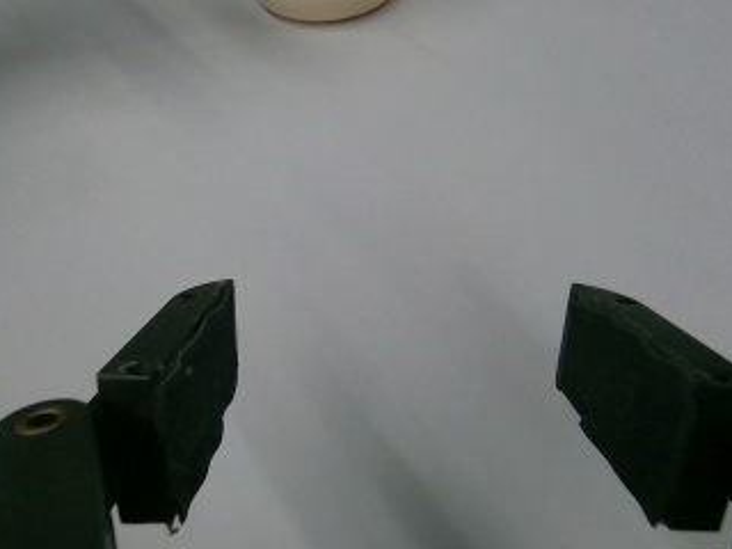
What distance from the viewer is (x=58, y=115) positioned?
0.910 feet

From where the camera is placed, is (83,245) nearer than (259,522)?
No

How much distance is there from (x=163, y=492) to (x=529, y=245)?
0.171m

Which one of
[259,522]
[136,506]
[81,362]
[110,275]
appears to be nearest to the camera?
[136,506]

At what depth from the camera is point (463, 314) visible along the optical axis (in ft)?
0.616

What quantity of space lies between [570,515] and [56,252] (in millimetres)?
227

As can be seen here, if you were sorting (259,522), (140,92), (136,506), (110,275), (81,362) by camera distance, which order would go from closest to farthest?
(136,506), (259,522), (81,362), (110,275), (140,92)

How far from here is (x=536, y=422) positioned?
16.3cm

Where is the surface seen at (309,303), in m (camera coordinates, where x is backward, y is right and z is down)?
(-0.195, -0.022, 0.011)

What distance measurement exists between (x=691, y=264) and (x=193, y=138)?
0.235 m

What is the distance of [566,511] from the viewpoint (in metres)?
0.148

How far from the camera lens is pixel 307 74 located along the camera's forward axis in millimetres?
285

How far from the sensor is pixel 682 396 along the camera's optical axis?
72 mm

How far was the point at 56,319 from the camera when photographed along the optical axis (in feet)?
0.647

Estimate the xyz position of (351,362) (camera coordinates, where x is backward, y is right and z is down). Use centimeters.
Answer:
(-17.9, -0.6, 3.2)

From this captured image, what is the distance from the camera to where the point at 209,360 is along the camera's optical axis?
0.084 m

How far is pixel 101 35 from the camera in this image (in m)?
0.327

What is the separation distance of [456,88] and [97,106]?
20.4 cm

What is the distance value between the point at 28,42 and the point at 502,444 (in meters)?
0.385

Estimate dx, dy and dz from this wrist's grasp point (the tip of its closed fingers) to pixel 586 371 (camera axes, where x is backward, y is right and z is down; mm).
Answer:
(18, 37, 12)

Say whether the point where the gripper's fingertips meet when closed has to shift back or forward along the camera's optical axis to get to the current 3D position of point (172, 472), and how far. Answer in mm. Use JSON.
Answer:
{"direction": "back", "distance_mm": 42}

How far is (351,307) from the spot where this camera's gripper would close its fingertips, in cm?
8.1

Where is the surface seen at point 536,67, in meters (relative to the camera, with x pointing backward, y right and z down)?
(-0.274, 0.093, -0.113)

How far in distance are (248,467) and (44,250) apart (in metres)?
0.143

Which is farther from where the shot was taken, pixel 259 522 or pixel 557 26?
pixel 557 26

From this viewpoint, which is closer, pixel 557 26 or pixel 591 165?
pixel 591 165

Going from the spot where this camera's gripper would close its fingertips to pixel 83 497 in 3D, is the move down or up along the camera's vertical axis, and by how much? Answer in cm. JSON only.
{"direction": "down", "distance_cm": 1.7}
